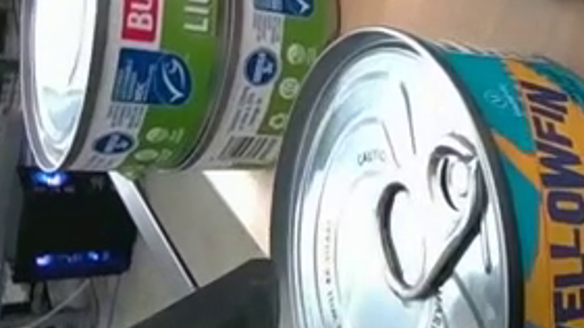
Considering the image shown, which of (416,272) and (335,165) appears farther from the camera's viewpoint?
(335,165)

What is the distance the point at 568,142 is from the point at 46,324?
405.6cm

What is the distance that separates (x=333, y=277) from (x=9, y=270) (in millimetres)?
3301

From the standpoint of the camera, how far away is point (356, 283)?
4.71 inches

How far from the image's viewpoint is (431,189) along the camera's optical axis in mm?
100

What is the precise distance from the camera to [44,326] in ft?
12.728

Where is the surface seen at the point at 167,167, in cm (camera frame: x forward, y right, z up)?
(19.8, -3.4, -0.1)

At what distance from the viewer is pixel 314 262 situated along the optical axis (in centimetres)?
13.3

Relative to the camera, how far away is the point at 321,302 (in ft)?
0.428

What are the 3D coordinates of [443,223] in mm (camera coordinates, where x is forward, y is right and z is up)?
(97, 22, -9)

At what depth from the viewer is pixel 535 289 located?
0.083m

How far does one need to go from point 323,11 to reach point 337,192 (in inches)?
3.08

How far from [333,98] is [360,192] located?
0.062 feet

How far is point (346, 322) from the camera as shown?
123 millimetres

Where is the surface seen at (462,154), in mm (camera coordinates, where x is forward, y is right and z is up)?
(93, 24, 1)

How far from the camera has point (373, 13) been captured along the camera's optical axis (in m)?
0.181

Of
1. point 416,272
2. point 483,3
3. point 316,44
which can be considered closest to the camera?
point 416,272

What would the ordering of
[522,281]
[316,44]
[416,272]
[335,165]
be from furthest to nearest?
[316,44], [335,165], [416,272], [522,281]

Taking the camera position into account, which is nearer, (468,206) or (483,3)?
(468,206)

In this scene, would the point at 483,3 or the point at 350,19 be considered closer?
the point at 483,3

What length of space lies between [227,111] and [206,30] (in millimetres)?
23

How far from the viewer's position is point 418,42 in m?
0.099
